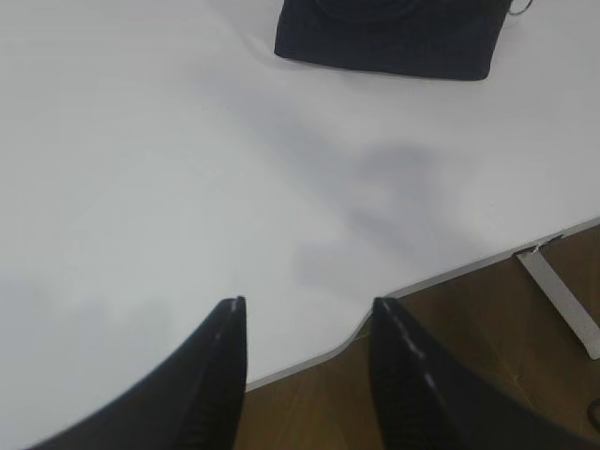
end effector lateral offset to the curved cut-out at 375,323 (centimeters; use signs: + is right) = 1.5
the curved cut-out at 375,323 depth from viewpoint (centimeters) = 10.9
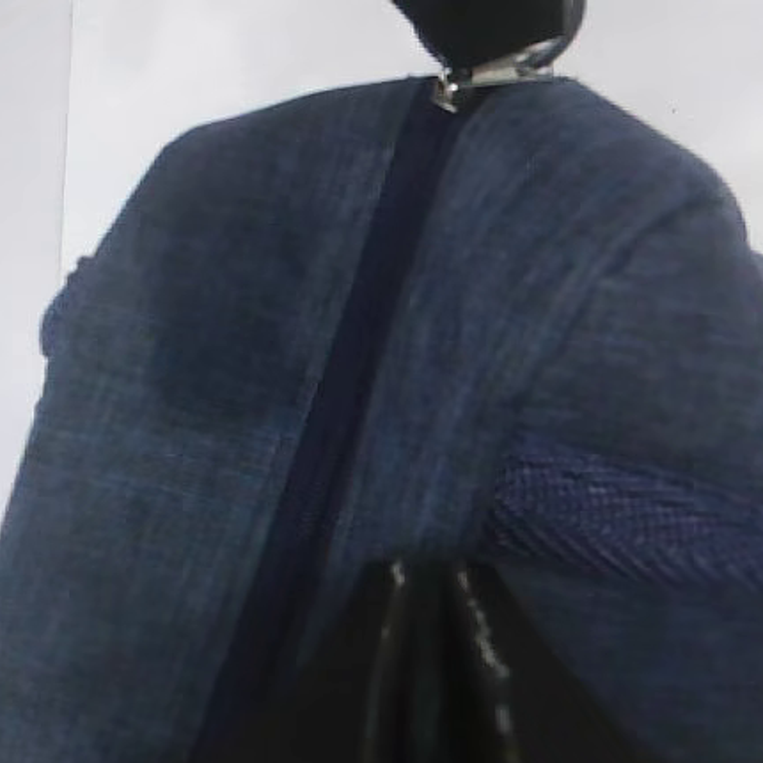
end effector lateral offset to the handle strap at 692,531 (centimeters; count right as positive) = 3.8
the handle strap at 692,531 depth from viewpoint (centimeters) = 12.7
